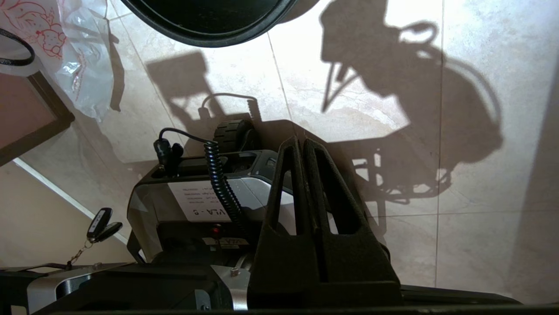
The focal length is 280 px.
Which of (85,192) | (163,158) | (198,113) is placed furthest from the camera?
(85,192)

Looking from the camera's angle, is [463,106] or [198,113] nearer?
[463,106]

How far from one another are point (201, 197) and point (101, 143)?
20.55 inches

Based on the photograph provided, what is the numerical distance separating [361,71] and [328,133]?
15.3 centimetres

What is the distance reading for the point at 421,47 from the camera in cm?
50.1

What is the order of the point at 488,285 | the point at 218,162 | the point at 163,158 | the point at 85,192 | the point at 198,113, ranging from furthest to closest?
1. the point at 85,192
2. the point at 488,285
3. the point at 198,113
4. the point at 163,158
5. the point at 218,162

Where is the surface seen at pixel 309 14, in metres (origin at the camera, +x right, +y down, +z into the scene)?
(0.057, -0.261, 0.511)

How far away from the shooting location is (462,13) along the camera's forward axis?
1.510 feet

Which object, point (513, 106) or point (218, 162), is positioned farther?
point (513, 106)

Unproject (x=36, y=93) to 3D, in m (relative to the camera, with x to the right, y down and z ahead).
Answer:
(-0.615, -0.164, 0.717)

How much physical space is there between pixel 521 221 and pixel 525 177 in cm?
13.1

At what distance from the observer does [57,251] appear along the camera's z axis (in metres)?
0.959

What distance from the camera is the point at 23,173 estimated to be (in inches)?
36.86

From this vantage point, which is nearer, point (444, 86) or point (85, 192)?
point (444, 86)

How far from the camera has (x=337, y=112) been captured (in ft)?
1.988

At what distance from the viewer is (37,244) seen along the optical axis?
922mm

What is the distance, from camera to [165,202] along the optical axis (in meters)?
0.505

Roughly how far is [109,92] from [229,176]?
40.8 cm

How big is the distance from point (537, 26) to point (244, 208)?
1.830ft

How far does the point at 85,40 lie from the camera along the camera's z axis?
578mm

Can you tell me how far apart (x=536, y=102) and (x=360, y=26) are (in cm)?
35.3

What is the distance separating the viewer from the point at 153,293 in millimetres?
314

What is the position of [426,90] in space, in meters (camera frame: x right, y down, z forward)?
(0.287, -0.130, 0.541)
